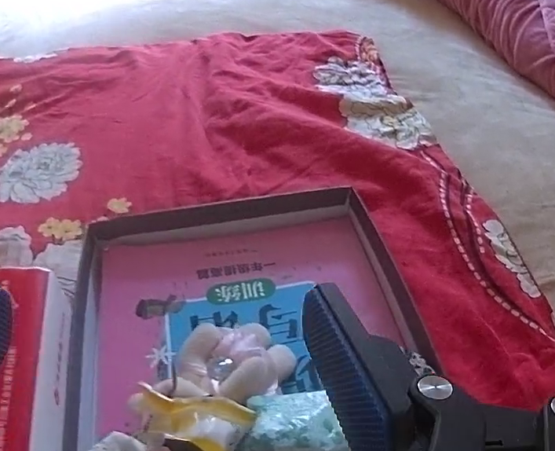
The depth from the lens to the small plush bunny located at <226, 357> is 28.4 cm.
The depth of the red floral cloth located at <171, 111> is 55.4 cm.
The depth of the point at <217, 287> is 36.7 cm.
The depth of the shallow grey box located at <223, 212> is 39.7 cm.
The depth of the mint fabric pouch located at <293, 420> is 23.5 cm.
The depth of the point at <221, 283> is 36.9 cm.
